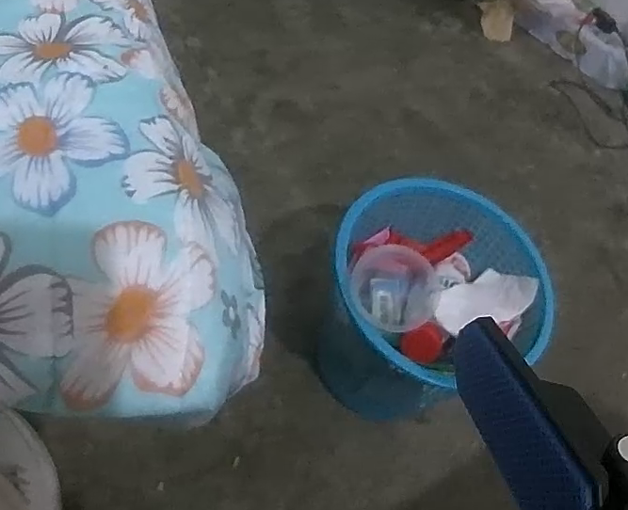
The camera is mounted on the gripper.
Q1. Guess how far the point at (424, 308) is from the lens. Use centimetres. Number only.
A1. 62.1

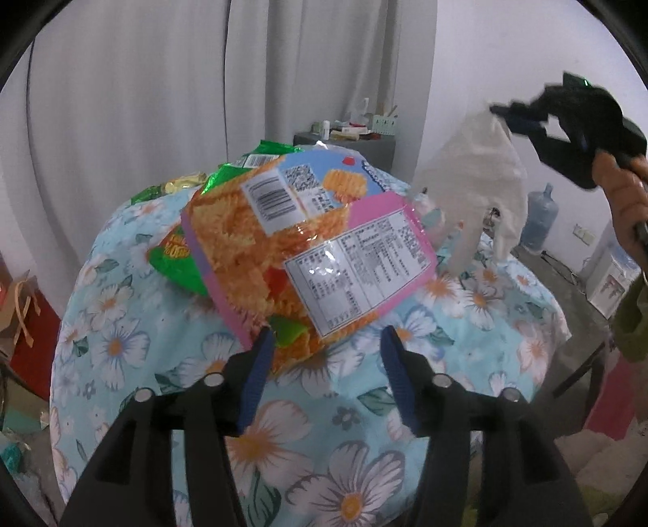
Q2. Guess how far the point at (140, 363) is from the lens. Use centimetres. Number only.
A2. 16.2

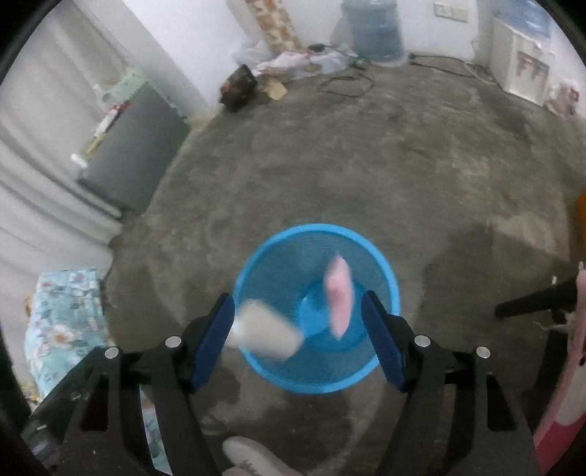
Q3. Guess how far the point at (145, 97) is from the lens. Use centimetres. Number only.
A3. 78.3

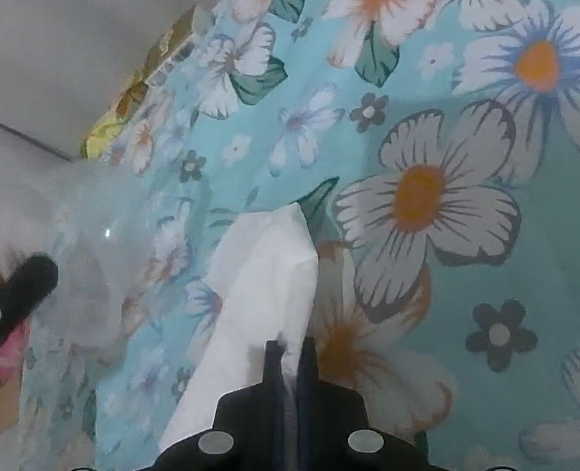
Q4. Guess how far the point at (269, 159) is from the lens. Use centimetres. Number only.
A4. 23.7

